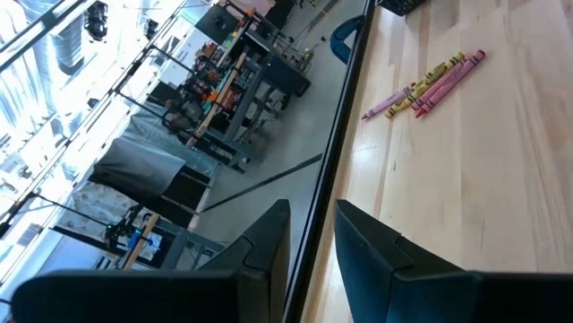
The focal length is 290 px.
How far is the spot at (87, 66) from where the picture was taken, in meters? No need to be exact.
3.49 meters.
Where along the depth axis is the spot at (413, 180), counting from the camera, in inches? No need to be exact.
12 inches.
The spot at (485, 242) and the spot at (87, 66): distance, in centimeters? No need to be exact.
436 centimeters.
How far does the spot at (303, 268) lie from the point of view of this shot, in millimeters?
370 millimeters.
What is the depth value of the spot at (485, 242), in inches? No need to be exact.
8 inches.
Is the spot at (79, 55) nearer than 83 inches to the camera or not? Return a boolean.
False
